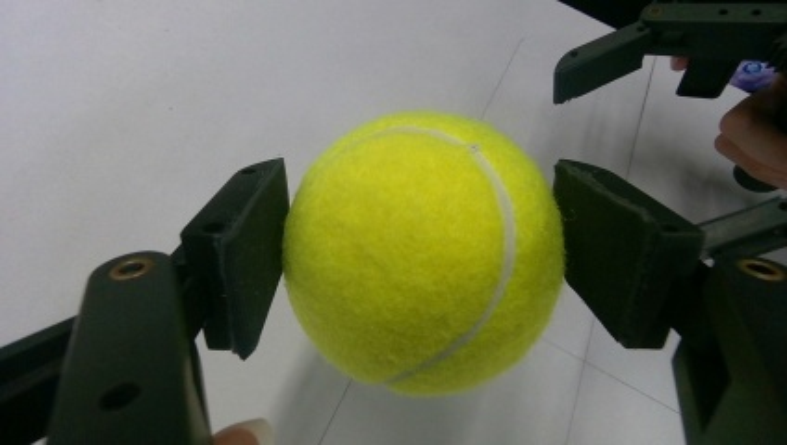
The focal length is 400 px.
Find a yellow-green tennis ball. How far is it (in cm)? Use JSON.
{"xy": [424, 236], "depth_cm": 6.8}
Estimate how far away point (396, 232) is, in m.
0.069
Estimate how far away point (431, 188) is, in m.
0.070
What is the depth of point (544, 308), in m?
0.079
